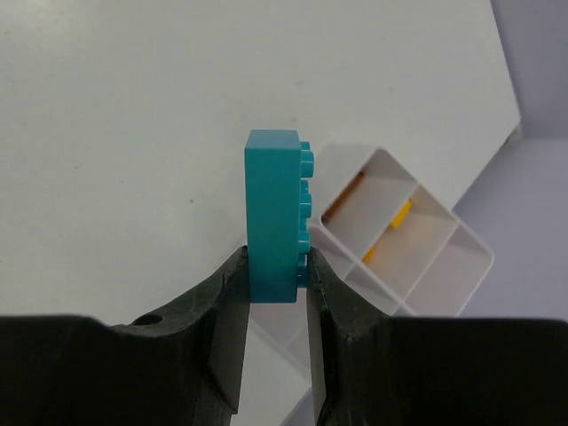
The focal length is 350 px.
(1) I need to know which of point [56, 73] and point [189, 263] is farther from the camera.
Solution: point [189, 263]
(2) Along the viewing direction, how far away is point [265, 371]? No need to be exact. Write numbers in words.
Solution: three hundred ninety millimetres
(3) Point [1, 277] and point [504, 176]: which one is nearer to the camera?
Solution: point [1, 277]
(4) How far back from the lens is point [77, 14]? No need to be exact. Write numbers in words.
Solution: two hundred thirty-two millimetres
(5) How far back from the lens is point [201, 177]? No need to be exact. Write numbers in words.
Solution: three hundred one millimetres
